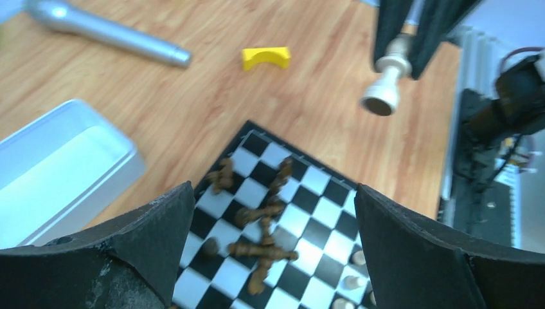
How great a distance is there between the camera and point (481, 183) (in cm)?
44.0

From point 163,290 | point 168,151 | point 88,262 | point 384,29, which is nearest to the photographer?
point 88,262

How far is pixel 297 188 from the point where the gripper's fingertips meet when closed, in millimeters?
221

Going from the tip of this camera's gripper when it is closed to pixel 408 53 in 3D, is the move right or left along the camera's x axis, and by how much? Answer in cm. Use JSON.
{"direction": "right", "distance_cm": 6.3}

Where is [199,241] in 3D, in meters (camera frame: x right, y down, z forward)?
(-0.089, 0.096, 0.316)

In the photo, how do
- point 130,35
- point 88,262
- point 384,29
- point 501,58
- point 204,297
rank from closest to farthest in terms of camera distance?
point 88,262, point 384,29, point 204,297, point 130,35, point 501,58

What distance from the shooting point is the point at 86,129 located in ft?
1.182

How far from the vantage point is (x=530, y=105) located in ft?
1.199

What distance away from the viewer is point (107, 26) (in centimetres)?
40.3

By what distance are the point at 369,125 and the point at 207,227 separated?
0.988ft

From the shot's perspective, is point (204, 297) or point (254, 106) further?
point (254, 106)

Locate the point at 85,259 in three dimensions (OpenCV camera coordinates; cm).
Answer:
(-4.3, 2.3, 6.2)

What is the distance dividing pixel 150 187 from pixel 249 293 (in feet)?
0.581

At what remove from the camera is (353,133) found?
1.456ft

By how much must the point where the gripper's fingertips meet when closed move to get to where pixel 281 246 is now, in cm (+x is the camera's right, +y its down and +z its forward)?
(0.7, 8.9, 18.1)

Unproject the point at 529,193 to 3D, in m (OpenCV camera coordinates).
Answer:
(0.419, 0.060, 0.457)

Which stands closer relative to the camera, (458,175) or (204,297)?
(204,297)

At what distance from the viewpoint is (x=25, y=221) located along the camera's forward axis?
304mm

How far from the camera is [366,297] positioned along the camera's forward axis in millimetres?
324

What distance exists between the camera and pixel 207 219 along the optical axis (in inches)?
12.93

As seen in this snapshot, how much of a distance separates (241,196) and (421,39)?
0.886ft

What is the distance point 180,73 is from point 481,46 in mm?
646

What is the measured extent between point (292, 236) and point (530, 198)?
1.363 ft

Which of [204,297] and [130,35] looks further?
[130,35]

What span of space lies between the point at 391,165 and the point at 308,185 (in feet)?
0.495

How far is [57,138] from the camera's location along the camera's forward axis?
33.2cm

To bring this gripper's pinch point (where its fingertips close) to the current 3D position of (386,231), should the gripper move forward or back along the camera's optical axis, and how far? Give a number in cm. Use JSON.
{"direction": "back", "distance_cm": 4.2}
